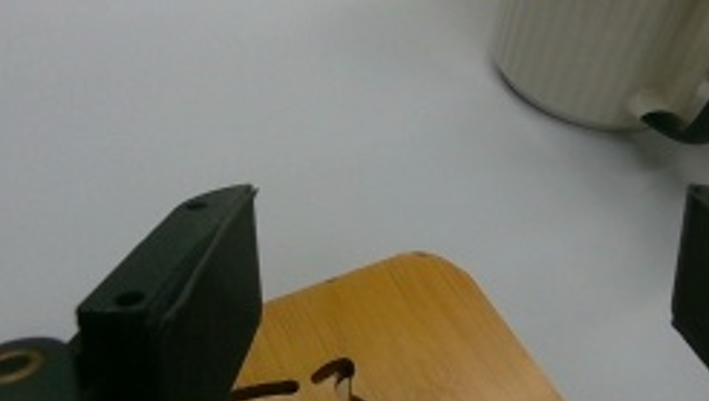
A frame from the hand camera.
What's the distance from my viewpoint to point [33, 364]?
around 6.6 centimeters
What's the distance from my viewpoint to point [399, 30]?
around 27.0 centimeters
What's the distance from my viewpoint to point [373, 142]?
around 21.6 centimeters
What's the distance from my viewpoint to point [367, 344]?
around 15.1 centimeters
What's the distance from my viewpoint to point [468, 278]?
around 16.6 centimeters
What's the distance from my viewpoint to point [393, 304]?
around 16.0 centimeters
